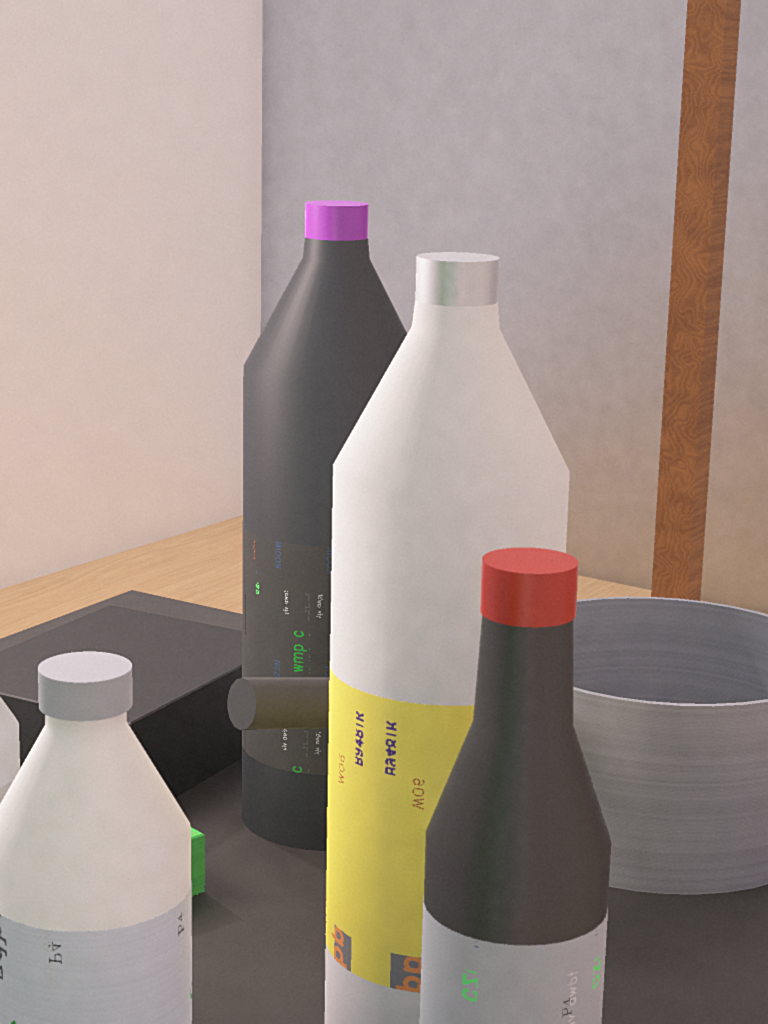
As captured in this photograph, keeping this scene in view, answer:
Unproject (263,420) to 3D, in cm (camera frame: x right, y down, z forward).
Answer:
(-5.7, -4.3, 86.6)

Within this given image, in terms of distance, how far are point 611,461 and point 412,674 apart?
3.880 meters

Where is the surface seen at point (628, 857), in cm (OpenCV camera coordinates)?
(11.5, 16.2, 86.6)

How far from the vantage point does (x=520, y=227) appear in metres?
4.521

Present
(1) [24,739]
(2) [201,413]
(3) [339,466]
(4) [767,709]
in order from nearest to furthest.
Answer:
(3) [339,466] < (4) [767,709] < (1) [24,739] < (2) [201,413]

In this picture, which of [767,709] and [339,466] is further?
[767,709]

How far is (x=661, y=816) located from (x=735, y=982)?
0.094 metres

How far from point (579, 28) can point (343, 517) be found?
385.6 centimetres

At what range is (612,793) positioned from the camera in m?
0.861

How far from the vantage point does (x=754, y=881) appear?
34.44 inches

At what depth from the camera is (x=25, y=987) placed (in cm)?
58.9

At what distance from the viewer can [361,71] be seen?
4.700 metres

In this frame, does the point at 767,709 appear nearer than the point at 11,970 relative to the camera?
No

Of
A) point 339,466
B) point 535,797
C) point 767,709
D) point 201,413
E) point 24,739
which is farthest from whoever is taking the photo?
point 201,413

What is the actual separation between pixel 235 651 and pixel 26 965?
444 millimetres

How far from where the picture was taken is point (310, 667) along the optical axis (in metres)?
0.882

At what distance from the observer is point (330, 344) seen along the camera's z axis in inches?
33.52

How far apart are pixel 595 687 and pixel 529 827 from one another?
447 millimetres

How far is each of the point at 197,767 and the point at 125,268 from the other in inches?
146.04

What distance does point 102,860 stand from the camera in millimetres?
578

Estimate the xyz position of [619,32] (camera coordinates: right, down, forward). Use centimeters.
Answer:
(54.5, -111.0, 426.9)

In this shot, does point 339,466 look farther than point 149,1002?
Yes

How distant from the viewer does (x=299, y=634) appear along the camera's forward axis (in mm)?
879
